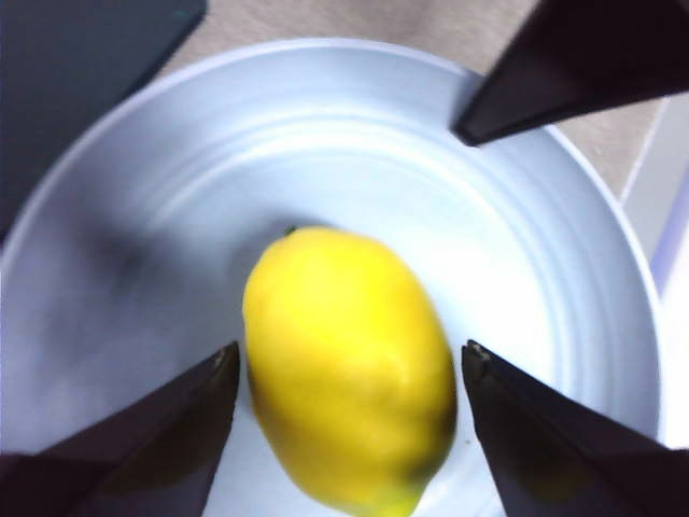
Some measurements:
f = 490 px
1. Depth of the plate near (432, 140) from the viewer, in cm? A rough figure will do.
20 centimeters
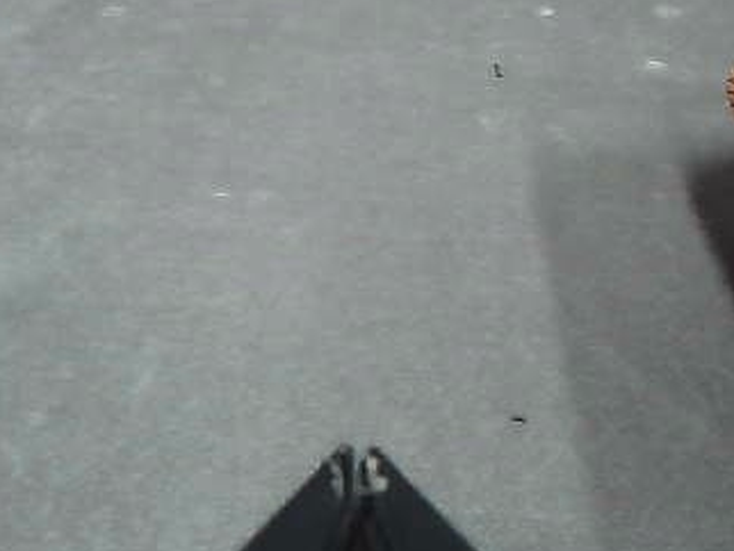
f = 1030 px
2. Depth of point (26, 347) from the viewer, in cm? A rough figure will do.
33 centimeters
